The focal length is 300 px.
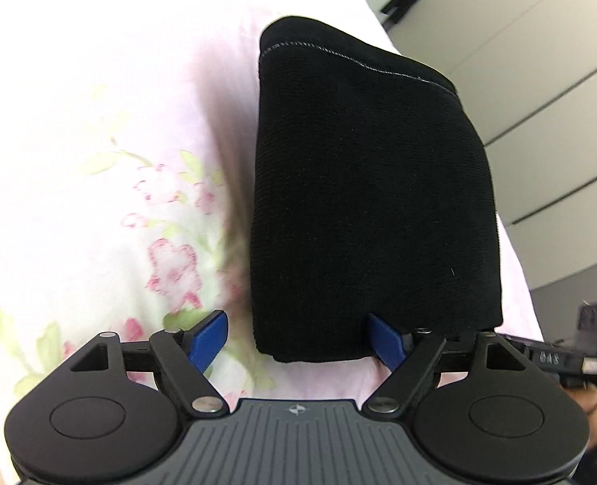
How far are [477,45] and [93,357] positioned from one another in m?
1.712

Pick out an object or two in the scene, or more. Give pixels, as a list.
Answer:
- stitched hem (346, 57)
- pink floral bedsheet (94, 147)
- black pants (358, 203)

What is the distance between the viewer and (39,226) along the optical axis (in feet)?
0.379

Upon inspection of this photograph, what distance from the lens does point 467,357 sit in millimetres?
87

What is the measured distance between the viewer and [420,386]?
0.225 ft

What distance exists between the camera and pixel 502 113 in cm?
112.8

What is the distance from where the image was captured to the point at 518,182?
117.3cm

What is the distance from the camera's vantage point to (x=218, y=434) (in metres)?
0.049

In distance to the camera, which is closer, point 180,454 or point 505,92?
point 180,454

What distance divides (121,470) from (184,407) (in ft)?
0.079

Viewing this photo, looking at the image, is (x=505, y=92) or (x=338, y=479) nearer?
(x=338, y=479)

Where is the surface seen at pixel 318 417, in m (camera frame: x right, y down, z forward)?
(0.004, 0.037, 0.056)

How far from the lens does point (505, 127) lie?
3.746 ft

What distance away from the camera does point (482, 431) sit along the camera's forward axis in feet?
0.148

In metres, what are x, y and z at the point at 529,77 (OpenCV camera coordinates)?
(1.093, -0.784, 0.942)

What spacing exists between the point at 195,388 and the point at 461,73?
1679 mm

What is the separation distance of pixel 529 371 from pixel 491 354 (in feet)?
0.061

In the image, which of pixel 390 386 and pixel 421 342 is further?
pixel 421 342
